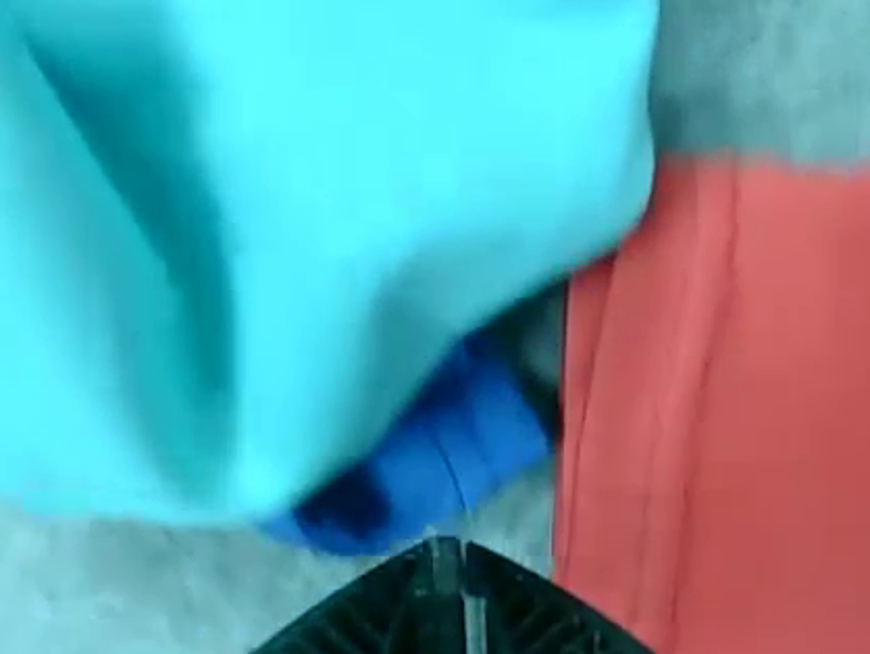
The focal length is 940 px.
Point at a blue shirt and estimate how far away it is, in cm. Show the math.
Position in the image: (421, 473)
Edges: (337, 553), (524, 380)
Apparent size = √((524 − 337)² + (553 − 380)²) = 255 px
Physical size ≈ 3.9 cm
Depth = focal length × physical size ÷ apparent size = 940 × 3.9 ÷ 255 = 14.4 cm
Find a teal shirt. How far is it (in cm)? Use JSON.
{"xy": [171, 196], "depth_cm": 10.3}
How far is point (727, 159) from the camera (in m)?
0.155
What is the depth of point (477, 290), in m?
0.114
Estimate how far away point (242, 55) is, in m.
0.097
